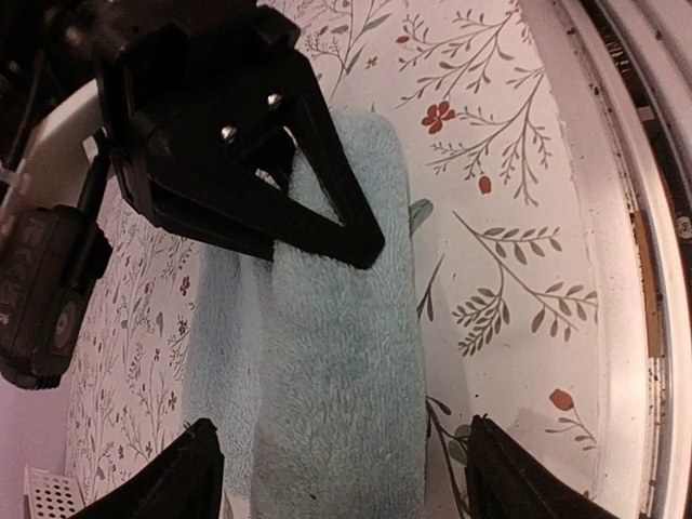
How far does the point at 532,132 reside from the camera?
13.3cm

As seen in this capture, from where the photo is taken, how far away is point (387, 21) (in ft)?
0.735

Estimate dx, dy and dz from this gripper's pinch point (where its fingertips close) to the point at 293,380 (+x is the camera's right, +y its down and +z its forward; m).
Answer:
(-0.015, -0.015, 0.009)

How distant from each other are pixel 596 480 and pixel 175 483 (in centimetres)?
11.8

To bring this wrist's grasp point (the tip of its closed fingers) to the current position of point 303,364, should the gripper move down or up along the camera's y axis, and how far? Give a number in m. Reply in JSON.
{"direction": "up", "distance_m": 0.019}

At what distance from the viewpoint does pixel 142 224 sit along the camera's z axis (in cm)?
41.9

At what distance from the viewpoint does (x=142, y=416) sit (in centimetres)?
27.1

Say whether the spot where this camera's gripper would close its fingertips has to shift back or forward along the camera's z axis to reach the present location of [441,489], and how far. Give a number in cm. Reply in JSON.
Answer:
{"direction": "forward", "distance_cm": 1.7}

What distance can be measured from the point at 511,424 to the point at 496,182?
9.2cm

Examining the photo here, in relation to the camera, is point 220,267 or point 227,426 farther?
point 220,267

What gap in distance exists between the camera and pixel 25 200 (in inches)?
3.16

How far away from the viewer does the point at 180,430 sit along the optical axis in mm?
226

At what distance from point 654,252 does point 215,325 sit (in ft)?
0.746

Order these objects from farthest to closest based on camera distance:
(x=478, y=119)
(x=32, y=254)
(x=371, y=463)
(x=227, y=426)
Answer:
(x=227, y=426) → (x=478, y=119) → (x=371, y=463) → (x=32, y=254)

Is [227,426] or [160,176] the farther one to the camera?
[227,426]

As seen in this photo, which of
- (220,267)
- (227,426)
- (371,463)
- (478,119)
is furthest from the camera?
(220,267)

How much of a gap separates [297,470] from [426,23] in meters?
0.242

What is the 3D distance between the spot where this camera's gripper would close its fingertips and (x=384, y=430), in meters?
0.015

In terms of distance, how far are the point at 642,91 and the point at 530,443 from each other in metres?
0.153

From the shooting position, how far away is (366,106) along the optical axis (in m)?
0.206

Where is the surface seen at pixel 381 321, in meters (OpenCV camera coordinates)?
(0.013, 0.023, 0.121)

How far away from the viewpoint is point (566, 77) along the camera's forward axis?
129 mm

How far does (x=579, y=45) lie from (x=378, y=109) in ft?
0.376

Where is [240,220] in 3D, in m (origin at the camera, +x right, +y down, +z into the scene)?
(-0.032, -0.011, 0.113)

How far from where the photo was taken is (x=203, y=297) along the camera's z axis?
0.232 metres

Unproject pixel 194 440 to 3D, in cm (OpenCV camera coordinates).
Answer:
(-3.7, 4.6, 7.8)

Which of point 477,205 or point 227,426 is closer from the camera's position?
point 477,205
